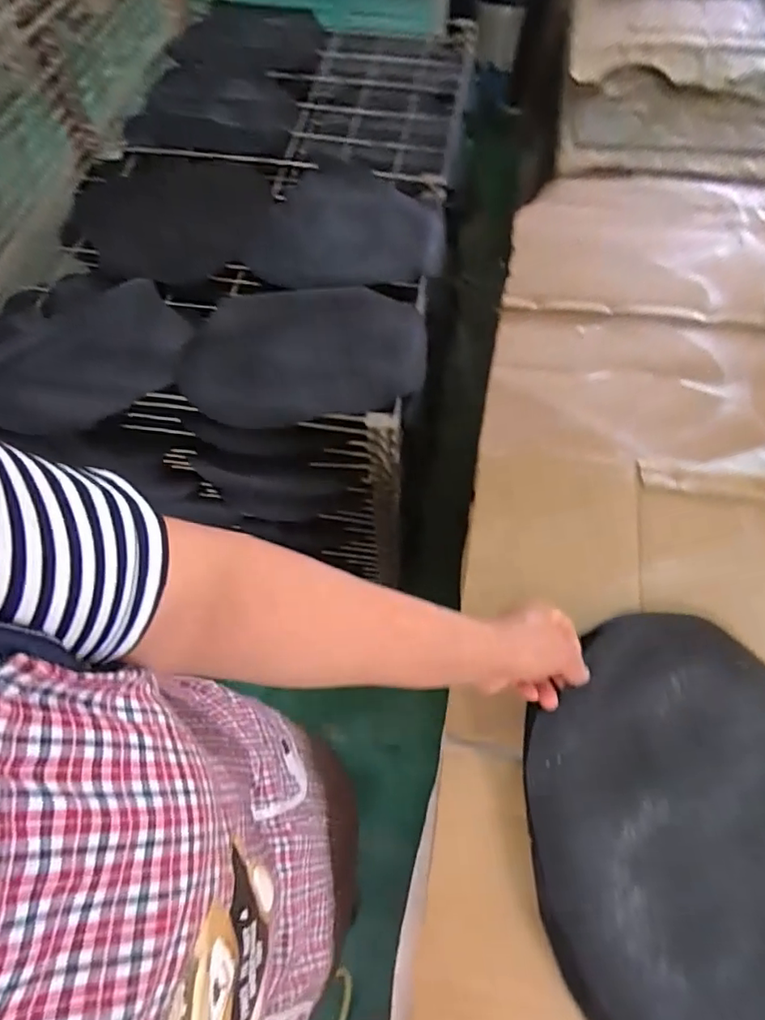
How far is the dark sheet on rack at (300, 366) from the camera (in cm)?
82.9
